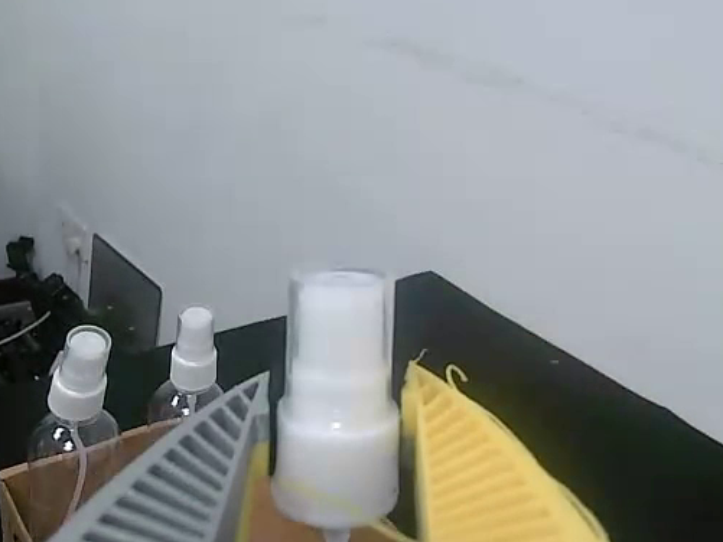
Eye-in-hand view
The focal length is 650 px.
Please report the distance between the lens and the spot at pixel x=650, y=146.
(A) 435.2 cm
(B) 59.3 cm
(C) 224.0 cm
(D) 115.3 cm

(B)

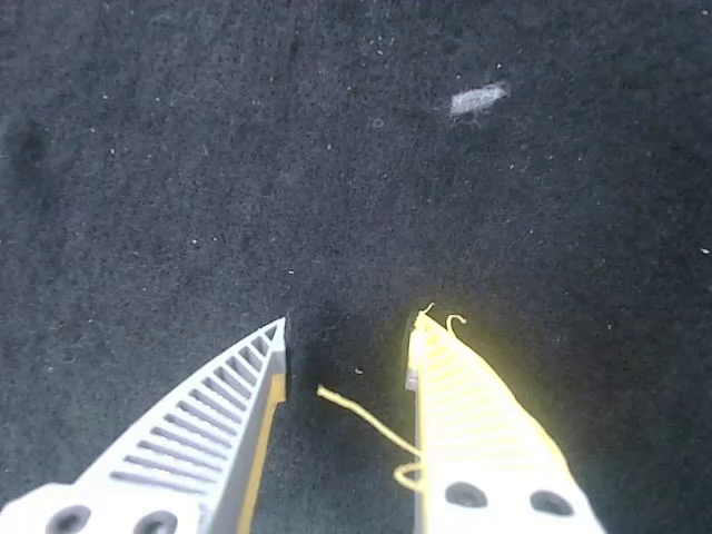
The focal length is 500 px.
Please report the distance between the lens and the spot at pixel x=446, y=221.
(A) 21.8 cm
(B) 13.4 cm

(B)

